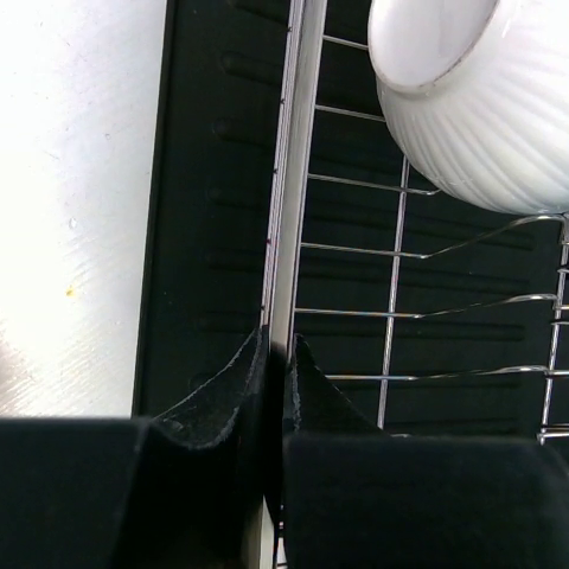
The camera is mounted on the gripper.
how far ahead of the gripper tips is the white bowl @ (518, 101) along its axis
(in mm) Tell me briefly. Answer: Around 43 millimetres forward.
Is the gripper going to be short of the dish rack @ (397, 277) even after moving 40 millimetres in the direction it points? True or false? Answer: true
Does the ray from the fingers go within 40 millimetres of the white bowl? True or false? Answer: false
